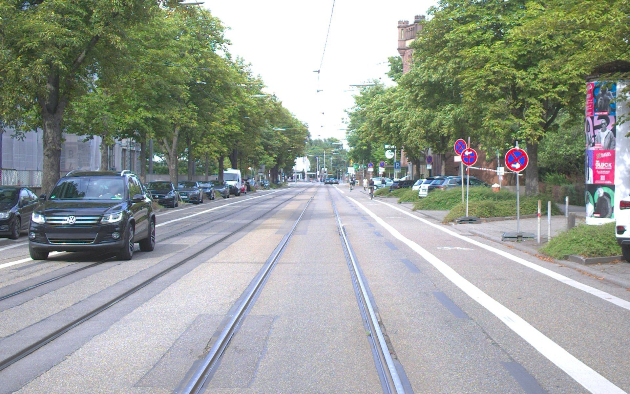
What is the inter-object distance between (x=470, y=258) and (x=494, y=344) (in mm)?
11656

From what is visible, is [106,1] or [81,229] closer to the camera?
[81,229]

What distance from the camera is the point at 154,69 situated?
150ft

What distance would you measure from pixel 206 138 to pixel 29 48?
4262cm

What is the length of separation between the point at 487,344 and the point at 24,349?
13.8ft

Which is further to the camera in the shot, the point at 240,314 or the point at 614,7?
the point at 614,7

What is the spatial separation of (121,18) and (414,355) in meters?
25.7

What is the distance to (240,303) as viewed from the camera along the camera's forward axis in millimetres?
13519

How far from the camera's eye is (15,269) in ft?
60.2

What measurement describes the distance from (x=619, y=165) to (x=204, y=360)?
65.5ft

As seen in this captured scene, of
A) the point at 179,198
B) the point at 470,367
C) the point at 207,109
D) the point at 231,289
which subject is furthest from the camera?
the point at 207,109

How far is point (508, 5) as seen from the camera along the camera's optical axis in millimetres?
40759

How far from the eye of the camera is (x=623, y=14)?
2314 cm

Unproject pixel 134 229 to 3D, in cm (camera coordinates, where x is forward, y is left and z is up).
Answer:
(2095, 333, -68)

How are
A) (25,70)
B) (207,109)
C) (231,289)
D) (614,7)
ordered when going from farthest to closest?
(207,109), (25,70), (614,7), (231,289)

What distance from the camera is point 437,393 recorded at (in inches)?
313

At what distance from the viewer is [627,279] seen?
1749 cm

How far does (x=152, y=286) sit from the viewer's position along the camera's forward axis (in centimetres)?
1583

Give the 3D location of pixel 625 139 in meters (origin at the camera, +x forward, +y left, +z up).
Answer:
(27.34, -7.60, 1.29)

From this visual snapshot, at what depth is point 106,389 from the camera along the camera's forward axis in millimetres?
8002

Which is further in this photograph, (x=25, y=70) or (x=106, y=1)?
(x=106, y=1)

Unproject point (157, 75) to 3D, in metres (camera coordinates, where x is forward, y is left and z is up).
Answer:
(45.22, 6.24, 4.71)

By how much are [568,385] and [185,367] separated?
9.92ft
